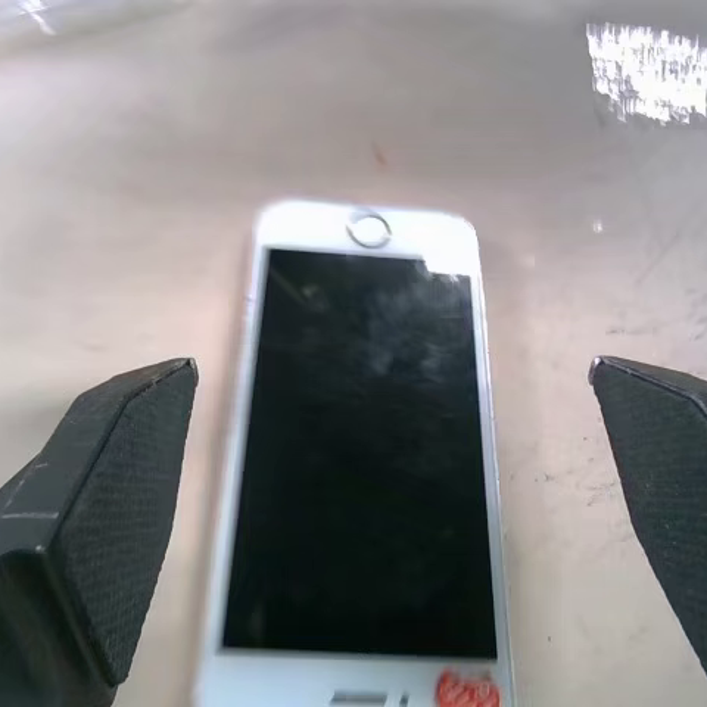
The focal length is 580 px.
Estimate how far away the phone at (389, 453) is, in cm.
11.8
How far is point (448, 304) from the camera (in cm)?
13.4
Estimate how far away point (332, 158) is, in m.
0.17
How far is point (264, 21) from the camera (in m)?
0.18
